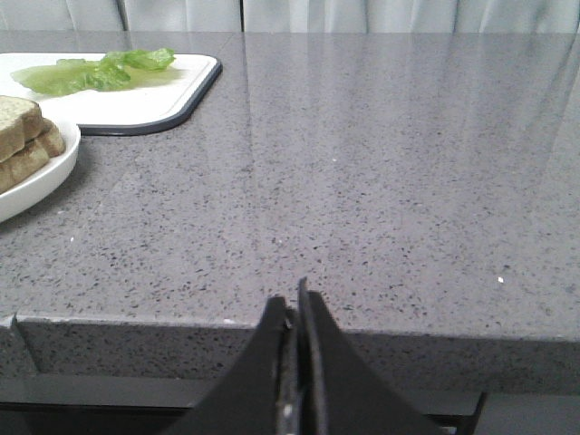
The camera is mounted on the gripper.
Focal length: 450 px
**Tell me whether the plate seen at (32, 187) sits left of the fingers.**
yes

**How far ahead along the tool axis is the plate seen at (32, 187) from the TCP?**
14.9 cm

